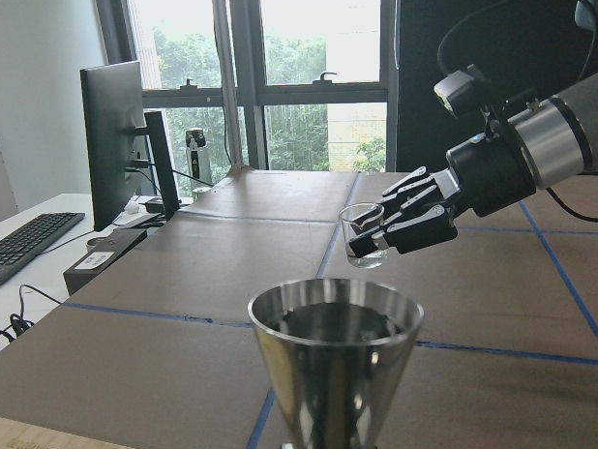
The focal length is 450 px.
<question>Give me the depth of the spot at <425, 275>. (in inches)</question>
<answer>Approximately 30.1 inches</answer>
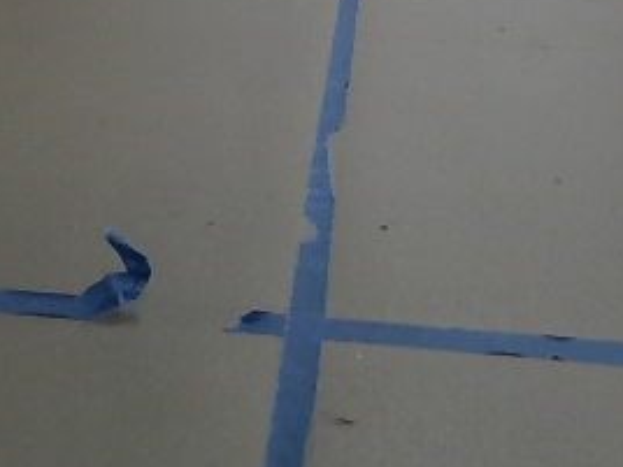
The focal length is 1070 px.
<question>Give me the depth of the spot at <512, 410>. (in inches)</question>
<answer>Approximately 10.6 inches</answer>
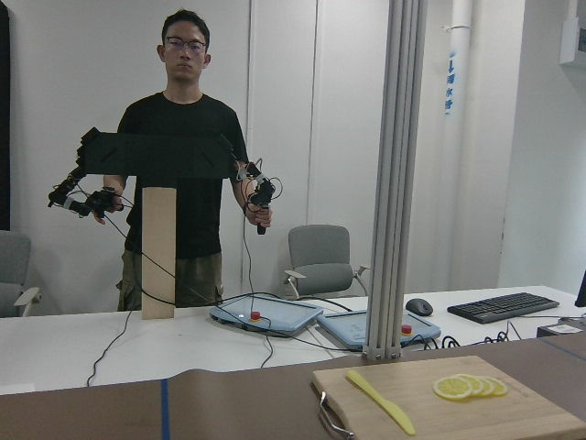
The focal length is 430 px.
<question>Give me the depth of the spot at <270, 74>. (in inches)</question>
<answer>Approximately 102.6 inches</answer>
